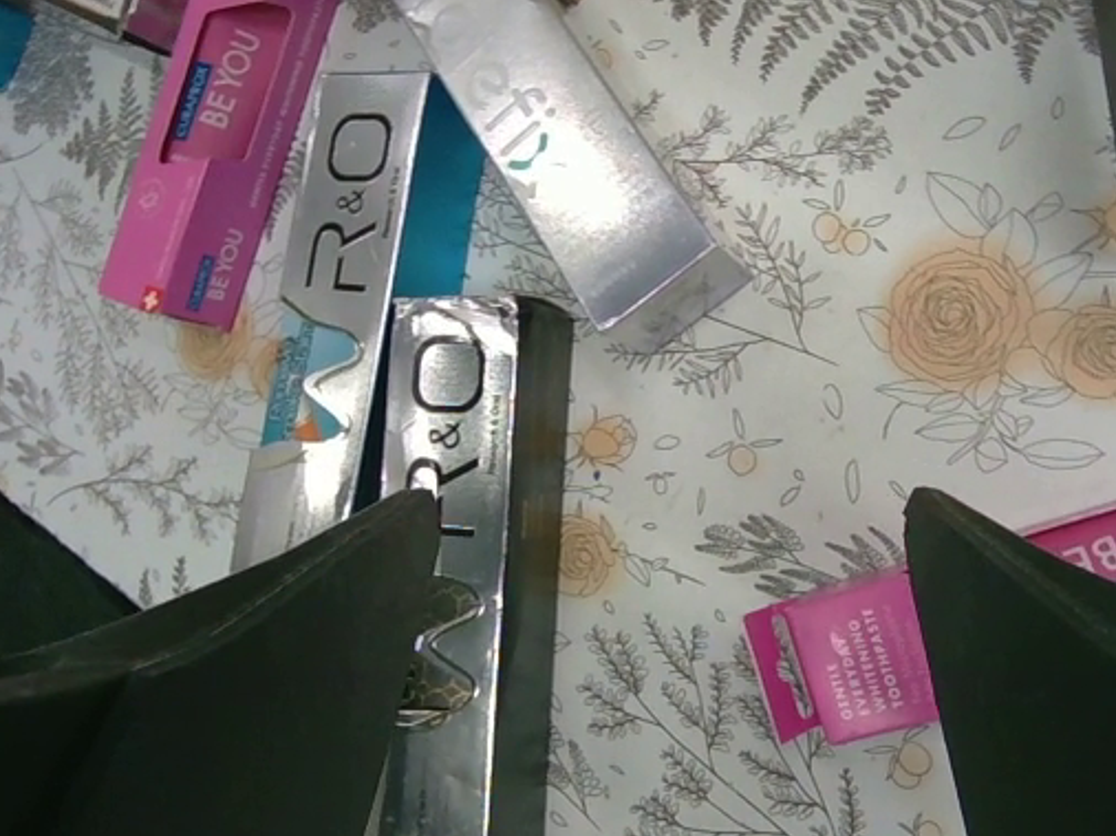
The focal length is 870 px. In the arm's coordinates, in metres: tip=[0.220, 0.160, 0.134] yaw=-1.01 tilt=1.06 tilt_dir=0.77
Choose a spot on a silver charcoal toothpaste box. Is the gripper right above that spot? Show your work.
Silver charcoal toothpaste box: pixel (477, 398)
Spot straight below the gripper: (813, 519)
Error right in the image ≈ -0.091 m
Error up in the image ≈ 0.036 m
Image right, in the arm's axes = (cos(yaw), sin(yaw)) = (cos(-1.01), sin(-1.01)) = (0.532, -0.847)
Image up, in the arm's axes = (-sin(yaw), cos(yaw)) = (0.847, 0.532)
Move = error right * image right + error up * image up = -0.091 * (0.532, -0.847) + 0.036 * (0.847, 0.532) = (-0.018, 0.096) m
Target = tip + move = (0.220, 0.160) + (-0.018, 0.096) = (0.202, 0.256) m
Distance to move = sqrt((-0.018)^2 + 0.096^2) = 0.098 m
Lined up (within 0.02 m)? 0.098 >= 0.02, so no
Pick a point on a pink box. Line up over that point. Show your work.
Pink box: pixel (256, 25)
Spot straight below the gripper: (813, 519)
Error right in the image ≈ -0.209 m
Error up in the image ≈ 0.192 m
Image right, in the arm's axes = (cos(yaw), sin(yaw)) = (cos(-1.01), sin(-1.01)) = (0.532, -0.847)
Image up, in the arm's axes = (-sin(yaw), cos(yaw)) = (0.847, 0.532)
Move = error right * image right + error up * image up = -0.209 * (0.532, -0.847) + 0.192 * (0.847, 0.532) = (0.051, 0.279) m
Target = tip + move = (0.220, 0.160) + (0.051, 0.279) = (0.271, 0.439) m
Distance to move = sqrt(0.051^2 + 0.279^2) = 0.284 m
Already lined up (within 0.02 m)? 0.284 >= 0.02, so no
